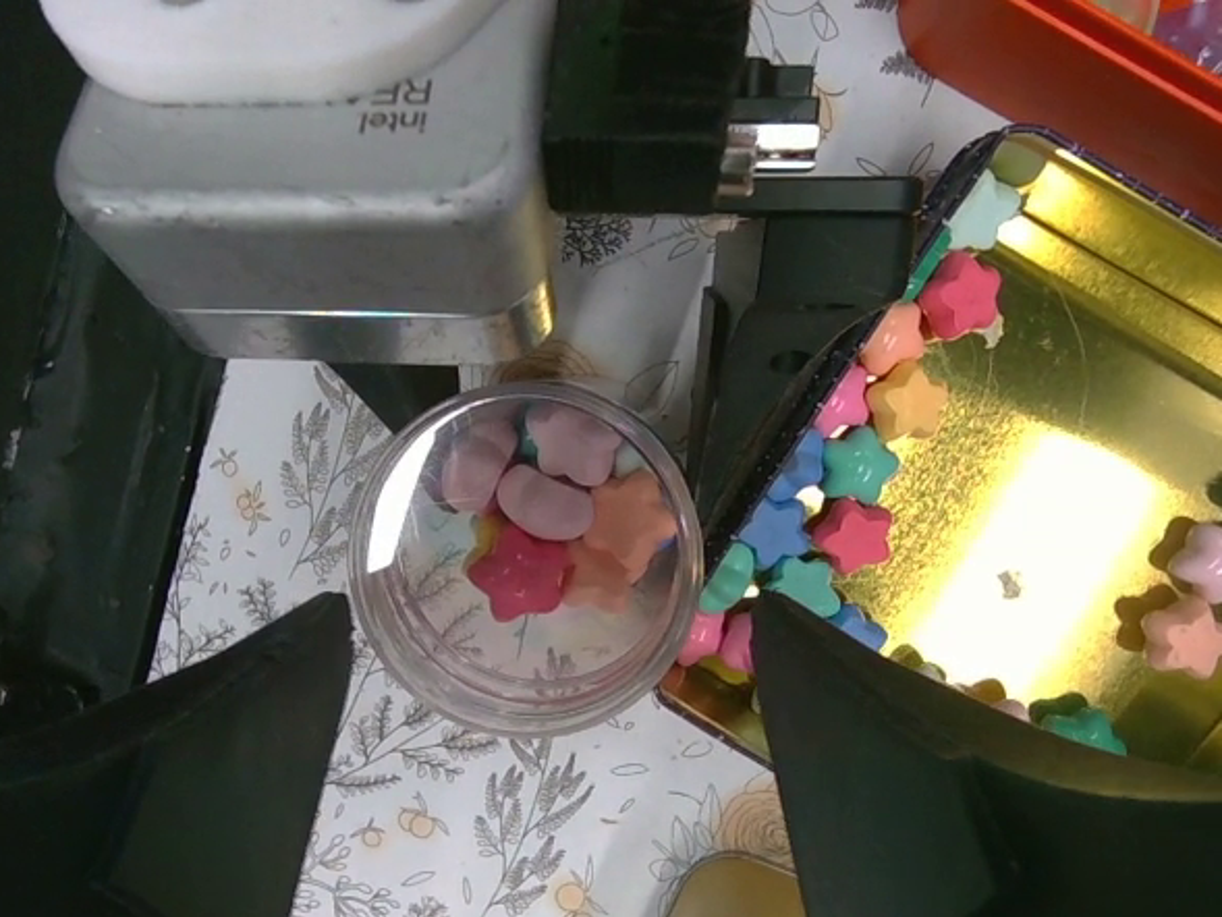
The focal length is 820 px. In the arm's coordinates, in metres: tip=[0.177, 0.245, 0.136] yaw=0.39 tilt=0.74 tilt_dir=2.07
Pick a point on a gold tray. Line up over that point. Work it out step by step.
Gold tray: pixel (1040, 513)
Spot straight below the gripper: (576, 553)
Gap right in the picture ≈ 0.139 m
Gap up in the picture ≈ 0.002 m
Picture right, in the arm's axes = (cos(yaw), sin(yaw)) = (cos(0.39), sin(0.39)) = (0.925, 0.380)
Picture up, in the arm's axes = (-sin(yaw), cos(yaw)) = (-0.380, 0.925)
Move = gap right × picture right + gap up × picture up = 0.139 × (0.925, 0.380) + 0.002 × (-0.380, 0.925) = (0.128, 0.055) m
Goal = tip + move = (0.177, 0.245) + (0.128, 0.055) = (0.305, 0.300) m
Length of the move = √(0.128² + 0.055²) = 0.139 m
Lined up before moving (within 0.02 m)? 0.139 ≥ 0.02, so no
